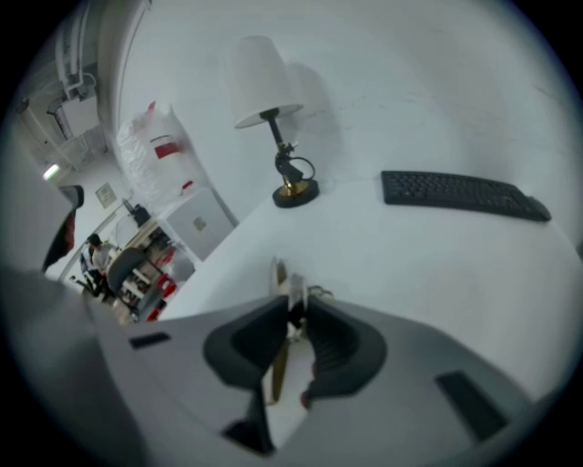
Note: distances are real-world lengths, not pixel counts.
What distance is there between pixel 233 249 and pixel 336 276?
21.1cm

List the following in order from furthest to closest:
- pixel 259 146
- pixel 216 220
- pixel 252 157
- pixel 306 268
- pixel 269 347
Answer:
pixel 216 220 > pixel 252 157 > pixel 259 146 > pixel 306 268 > pixel 269 347

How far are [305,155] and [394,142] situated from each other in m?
0.240

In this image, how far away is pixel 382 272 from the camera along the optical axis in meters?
0.152

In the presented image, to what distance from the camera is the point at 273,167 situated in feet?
1.459

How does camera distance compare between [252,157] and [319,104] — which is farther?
[252,157]

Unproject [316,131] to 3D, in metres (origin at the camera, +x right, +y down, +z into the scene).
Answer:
(0.061, -0.257, 0.316)

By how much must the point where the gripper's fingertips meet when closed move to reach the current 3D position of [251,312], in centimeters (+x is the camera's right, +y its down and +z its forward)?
(-1.9, -0.2, -3.2)

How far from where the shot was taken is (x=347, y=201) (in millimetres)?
291

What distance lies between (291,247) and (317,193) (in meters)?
0.177

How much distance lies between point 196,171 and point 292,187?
25.75 inches

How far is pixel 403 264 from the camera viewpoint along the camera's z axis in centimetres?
14.9

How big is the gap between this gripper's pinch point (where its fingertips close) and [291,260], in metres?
0.105

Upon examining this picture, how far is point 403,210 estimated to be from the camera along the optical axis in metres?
0.217

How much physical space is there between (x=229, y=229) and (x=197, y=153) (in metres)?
0.450

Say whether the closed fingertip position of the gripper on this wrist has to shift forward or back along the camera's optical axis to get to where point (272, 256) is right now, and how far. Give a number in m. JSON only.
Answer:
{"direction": "forward", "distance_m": 0.121}

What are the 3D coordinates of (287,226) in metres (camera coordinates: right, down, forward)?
(-0.013, -0.005, 0.283)

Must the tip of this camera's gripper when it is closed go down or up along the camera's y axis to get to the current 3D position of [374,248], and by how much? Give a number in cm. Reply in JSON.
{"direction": "up", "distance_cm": 2.4}

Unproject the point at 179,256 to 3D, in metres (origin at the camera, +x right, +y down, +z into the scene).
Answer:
(-1.048, 0.258, 1.038)

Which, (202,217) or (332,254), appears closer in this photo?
(332,254)

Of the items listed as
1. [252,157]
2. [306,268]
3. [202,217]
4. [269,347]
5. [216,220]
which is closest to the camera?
[269,347]

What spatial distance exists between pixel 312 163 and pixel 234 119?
0.240 meters

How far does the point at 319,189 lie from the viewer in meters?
0.372

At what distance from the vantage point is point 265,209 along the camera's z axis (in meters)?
0.375

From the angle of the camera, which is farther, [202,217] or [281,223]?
[202,217]

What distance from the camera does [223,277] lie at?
0.721 ft

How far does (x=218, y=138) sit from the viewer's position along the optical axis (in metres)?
0.446
